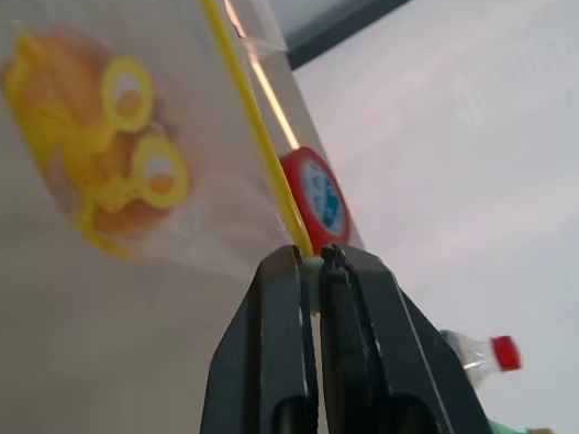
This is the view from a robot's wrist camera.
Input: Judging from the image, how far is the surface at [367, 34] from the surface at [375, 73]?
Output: 7.5 cm
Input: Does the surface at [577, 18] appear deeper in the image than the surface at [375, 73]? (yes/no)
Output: no
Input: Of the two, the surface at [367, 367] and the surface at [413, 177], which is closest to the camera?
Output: the surface at [367, 367]
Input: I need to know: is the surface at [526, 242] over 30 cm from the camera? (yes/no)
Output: yes
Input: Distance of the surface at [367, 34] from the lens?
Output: 82.0 cm
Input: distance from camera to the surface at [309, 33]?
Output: 89.0 cm
